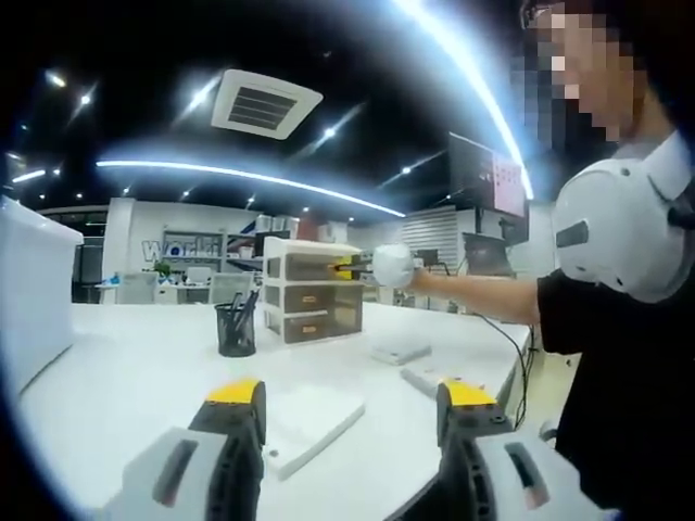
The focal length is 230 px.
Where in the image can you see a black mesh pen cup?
(238, 327)

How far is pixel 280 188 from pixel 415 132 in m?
2.998

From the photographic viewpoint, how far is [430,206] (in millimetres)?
5242

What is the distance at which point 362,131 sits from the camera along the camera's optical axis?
2.587 metres

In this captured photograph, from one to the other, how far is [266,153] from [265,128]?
3.496ft

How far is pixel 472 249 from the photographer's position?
100.1cm

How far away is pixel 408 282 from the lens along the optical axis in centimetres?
39.9

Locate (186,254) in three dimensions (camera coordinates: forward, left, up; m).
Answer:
(4.100, 3.680, 0.479)

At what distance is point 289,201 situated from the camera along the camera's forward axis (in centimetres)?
515.8

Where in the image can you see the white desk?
(130, 369)

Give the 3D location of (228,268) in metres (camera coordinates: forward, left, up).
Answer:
(4.623, 2.778, 0.168)

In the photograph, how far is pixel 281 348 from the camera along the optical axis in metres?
0.467

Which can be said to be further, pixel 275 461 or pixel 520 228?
pixel 520 228

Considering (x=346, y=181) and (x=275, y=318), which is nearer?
(x=275, y=318)

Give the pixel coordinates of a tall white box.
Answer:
(33, 293)

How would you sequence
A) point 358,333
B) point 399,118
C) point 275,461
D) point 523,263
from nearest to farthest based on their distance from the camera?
point 275,461 < point 358,333 < point 399,118 < point 523,263

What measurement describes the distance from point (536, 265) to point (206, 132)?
588.3 cm

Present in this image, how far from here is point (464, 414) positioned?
0.235 feet

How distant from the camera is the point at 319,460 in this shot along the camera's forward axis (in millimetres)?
154

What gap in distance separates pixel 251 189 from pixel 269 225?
104.3cm

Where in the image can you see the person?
(619, 326)
